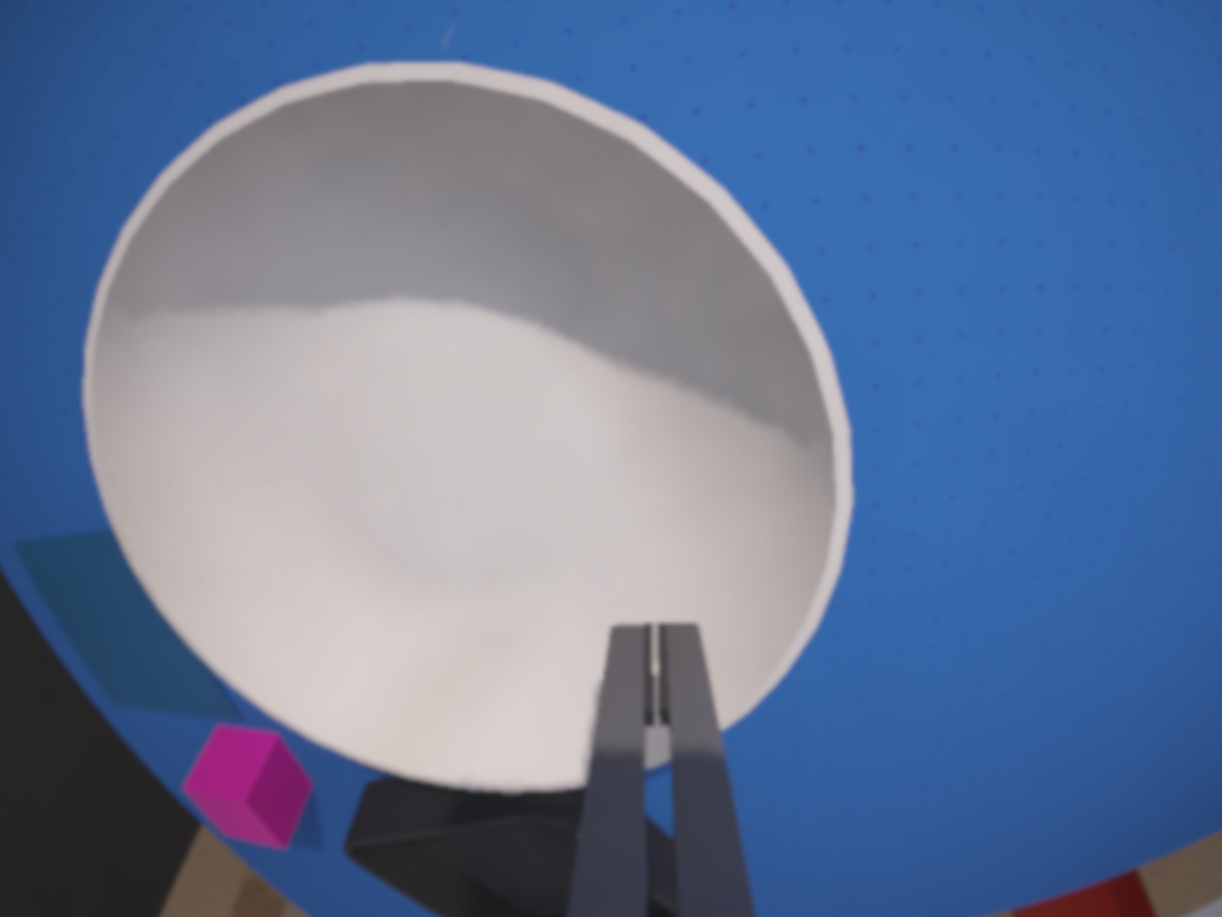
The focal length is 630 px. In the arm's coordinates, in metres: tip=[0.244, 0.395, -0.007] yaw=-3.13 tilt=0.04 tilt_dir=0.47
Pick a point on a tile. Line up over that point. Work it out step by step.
Tile: at (122, 626)
Spot straight below the gripper: (657, 532)
Error right in the image ≈ -0.227 m
Error up in the image ≈ -0.049 m
Image right, in the arm's axes = (cos(yaw), sin(yaw)) = (cos(-3.13), sin(-3.13)) = (-1.000, -0.012)
Image up, in the arm's axes = (-sin(yaw), cos(yaw)) = (0.012, -1.000)
Move = error right · image right + error up · image up = -0.227 · (-1.000, -0.012) + (-0.049) · (0.012, -1.000) = (0.226, 0.052) m
Goal = tip + move = (0.244, 0.395) + (0.226, 0.052) = (0.470, 0.447) m
Distance to move = √(0.226² + 0.052²) = 0.232 m
Lined up already (within 0.02 m)? 0.232 ≥ 0.02, so no
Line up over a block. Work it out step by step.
Block: at (249, 786)
Spot straight below the gripper: (657, 532)
Error right in the image ≈ -0.167 m
Error up in the image ≈ -0.108 m
Image right, in the arm's axes = (cos(yaw), sin(yaw)) = (cos(-3.13), sin(-3.13)) = (-1.000, -0.012)
Image up, in the arm's axes = (-sin(yaw), cos(yaw)) = (0.012, -1.000)
Move = error right · image right + error up · image up = -0.167 · (-1.000, -0.012) + (-0.108) · (0.012, -1.000) = (0.166, 0.110) m
Goal = tip + move = (0.244, 0.395) + (0.166, 0.110) = (0.410, 0.505) m
Distance to move = √(0.166² + 0.110²) = 0.199 m
Lined up already (within 0.02 m)? 0.199 ≥ 0.02, so no
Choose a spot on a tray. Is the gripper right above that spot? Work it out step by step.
Tray: at (494, 866)
Spot straight below the gripper: (657, 532)
Error right in the image ≈ -0.084 m
Error up in the image ≈ -0.202 m
Image right, in the arm's axes = (cos(yaw), sin(yaw)) = (cos(-3.13), sin(-3.13)) = (-1.000, -0.012)
Image up, in the arm's axes = (-sin(yaw), cos(yaw)) = (0.012, -1.000)
Move = error right · image right + error up · image up = -0.084 · (-1.000, -0.012) + (-0.202) · (0.012, -1.000) = (0.082, 0.203) m
Goal = tip + move = (0.244, 0.395) + (0.082, 0.203) = (0.326, 0.598) m
Distance to move = √(0.082² + 0.203²) = 0.219 m
Lined up (within 0.02 m)? 0.219 ≥ 0.02, so no
